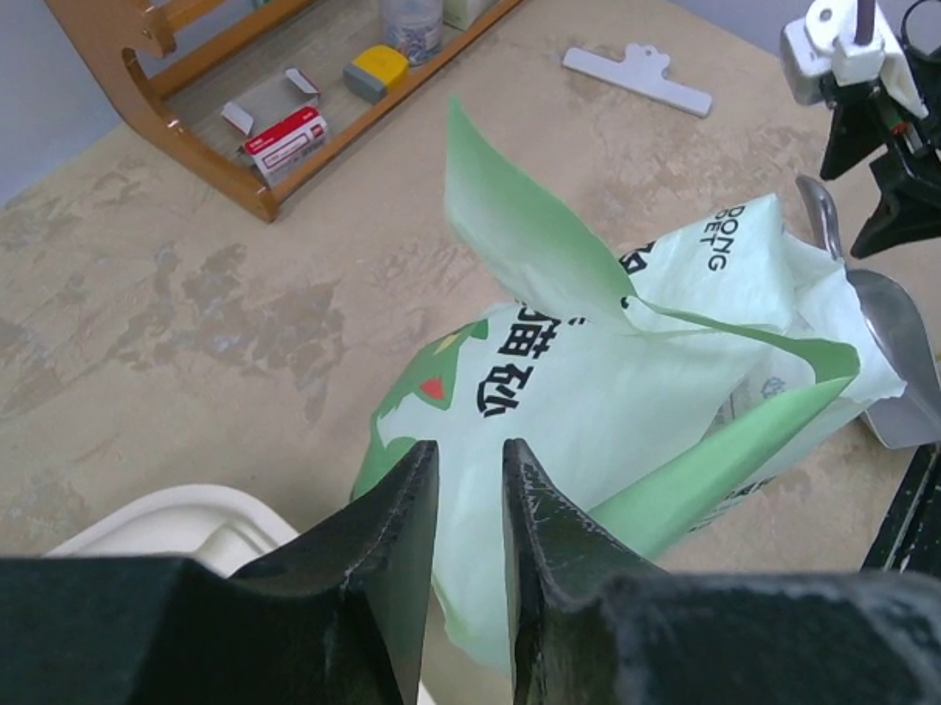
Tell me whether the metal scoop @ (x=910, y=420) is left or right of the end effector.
That's right.
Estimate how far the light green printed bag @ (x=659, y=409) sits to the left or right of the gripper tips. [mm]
Probably 64 mm to the right.
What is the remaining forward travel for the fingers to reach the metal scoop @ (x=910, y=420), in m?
Roughly 0.183 m.
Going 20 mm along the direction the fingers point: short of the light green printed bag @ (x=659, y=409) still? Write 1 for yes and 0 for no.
1
